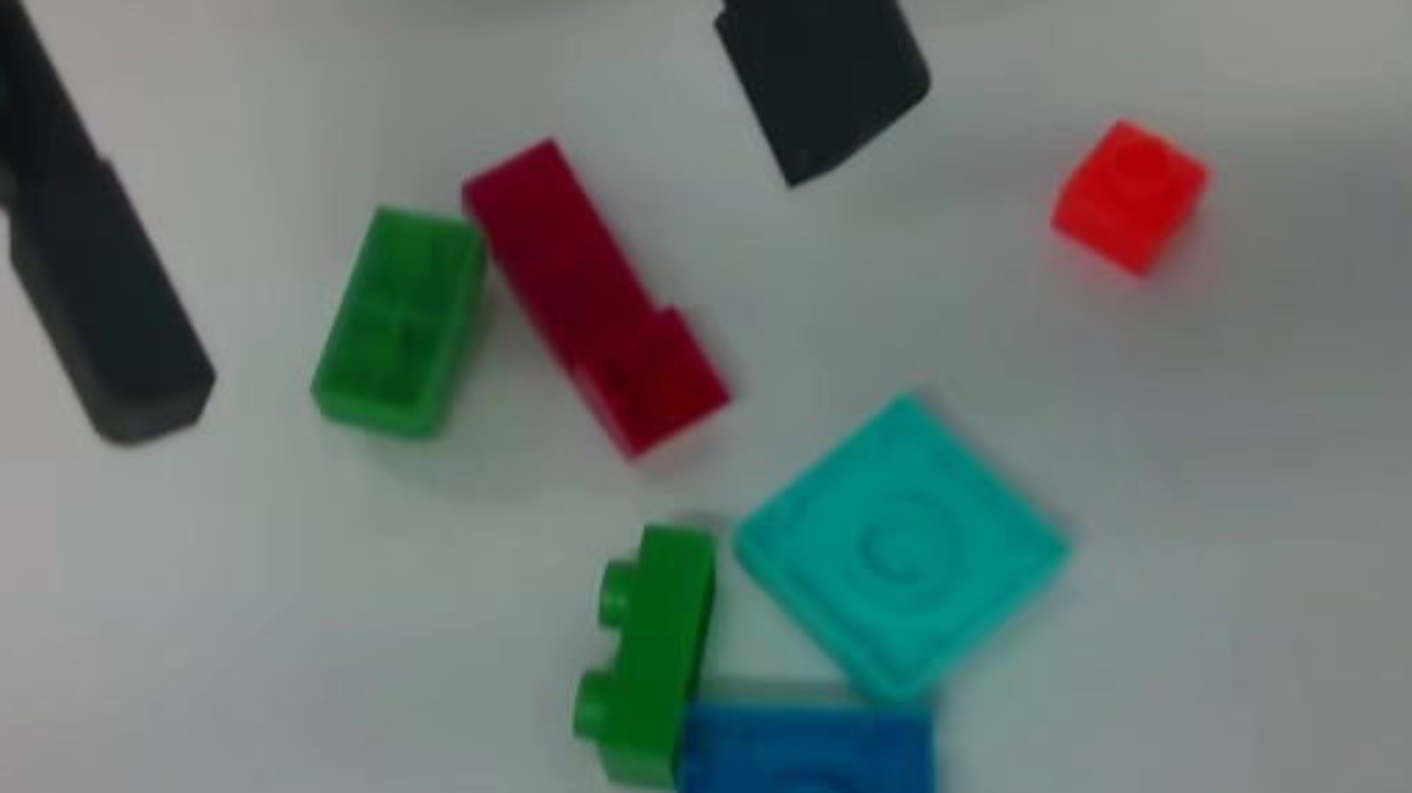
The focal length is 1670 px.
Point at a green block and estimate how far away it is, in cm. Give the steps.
Pixel: (388, 368)
Edge pixels: (344, 303), (468, 343)
Span in pixels = sqrt((468 - 344)^2 + (343 - 303)^2) = 130 px
Real span ≈ 1.8 cm
Distance from the camera = focal length * real span / span in pixels = 1670 * 1.8 / 130 = 23.1 cm
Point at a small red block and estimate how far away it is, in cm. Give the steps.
Pixel: (1137, 186)
Edge pixels: (1099, 249), (1165, 141)
Span in pixels = sqrt((1165 - 1099)^2 + (249 - 141)^2) = 127 px
Real span ≈ 1.9 cm
Distance from the camera = focal length * real span / span in pixels = 1670 * 1.9 / 127 = 25.0 cm
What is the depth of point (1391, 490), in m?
0.234
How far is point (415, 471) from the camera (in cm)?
24.0
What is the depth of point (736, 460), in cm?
23.9
